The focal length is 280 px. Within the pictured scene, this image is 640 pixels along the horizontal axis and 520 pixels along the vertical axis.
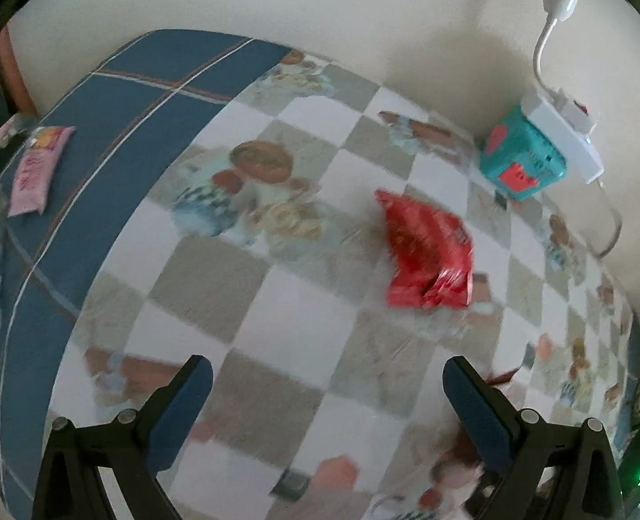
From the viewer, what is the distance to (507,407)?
0.203 ft

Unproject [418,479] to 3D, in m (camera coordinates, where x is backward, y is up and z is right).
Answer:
(-0.146, -0.163, 0.074)

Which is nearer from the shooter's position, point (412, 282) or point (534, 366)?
point (412, 282)

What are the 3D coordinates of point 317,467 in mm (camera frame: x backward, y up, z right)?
(-140, -133, -3)

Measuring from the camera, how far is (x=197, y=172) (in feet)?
0.628

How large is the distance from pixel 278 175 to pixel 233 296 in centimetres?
9.9

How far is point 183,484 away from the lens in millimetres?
116

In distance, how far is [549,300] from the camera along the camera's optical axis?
0.751ft

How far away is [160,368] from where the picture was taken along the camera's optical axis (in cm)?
14.2

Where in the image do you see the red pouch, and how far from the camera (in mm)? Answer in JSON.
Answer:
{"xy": [426, 250], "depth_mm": 165}

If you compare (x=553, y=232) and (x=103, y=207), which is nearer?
(x=103, y=207)

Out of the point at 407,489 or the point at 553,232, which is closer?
the point at 407,489

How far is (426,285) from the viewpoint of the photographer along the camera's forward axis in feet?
0.537

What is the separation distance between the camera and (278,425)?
146mm

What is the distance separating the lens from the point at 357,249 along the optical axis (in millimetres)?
197

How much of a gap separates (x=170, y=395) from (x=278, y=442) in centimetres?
10.2

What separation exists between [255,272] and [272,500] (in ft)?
0.510

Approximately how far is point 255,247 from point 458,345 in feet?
0.557
